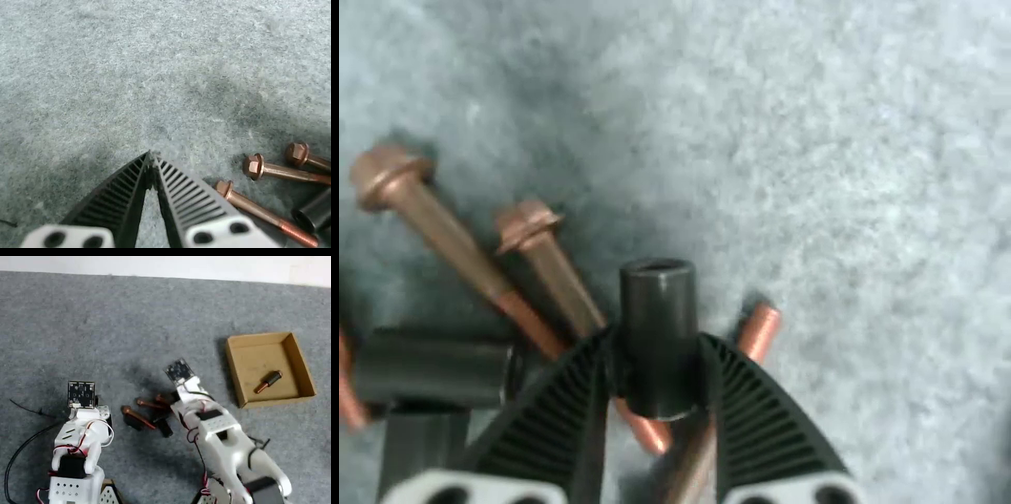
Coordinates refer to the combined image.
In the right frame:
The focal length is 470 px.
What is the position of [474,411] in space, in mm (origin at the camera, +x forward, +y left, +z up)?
(121, 54, -40)

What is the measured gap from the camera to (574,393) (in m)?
0.097

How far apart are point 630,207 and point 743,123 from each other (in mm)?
42

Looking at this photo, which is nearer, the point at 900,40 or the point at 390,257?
the point at 390,257

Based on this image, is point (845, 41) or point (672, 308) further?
point (845, 41)

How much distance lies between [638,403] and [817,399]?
53 mm

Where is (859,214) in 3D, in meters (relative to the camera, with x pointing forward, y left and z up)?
(0.143, -0.052, 0.011)

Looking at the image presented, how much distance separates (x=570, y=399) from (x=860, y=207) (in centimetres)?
10.0

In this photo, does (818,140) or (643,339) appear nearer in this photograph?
(643,339)

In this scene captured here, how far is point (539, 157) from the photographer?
0.434ft

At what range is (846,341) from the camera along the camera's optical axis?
0.137m

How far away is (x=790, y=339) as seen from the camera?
0.135 m

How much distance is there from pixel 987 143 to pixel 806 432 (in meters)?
0.120

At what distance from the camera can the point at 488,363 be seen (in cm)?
11.0

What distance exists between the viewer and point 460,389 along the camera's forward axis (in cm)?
10.9

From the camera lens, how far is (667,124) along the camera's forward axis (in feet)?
0.454

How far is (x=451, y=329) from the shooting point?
12.3 centimetres

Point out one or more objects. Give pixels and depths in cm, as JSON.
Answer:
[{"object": "short black sleeve", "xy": [657, 337], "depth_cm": 10.8}]
